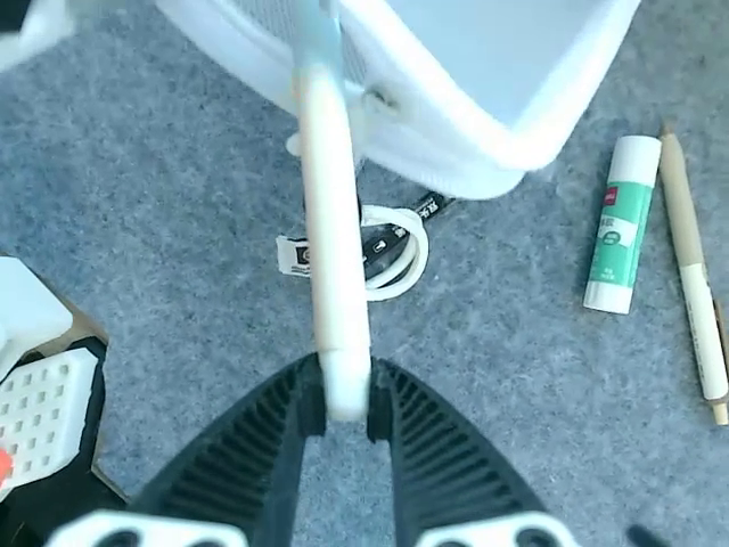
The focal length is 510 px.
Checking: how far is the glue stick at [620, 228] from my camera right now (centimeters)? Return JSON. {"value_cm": 23.1}
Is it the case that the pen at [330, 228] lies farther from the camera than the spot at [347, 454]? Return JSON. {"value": false}
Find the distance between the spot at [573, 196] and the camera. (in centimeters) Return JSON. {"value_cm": 24.9}
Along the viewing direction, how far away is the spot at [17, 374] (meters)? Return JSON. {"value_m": 0.234}
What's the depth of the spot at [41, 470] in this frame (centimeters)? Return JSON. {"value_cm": 23.4}
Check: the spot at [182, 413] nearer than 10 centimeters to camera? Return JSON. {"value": false}
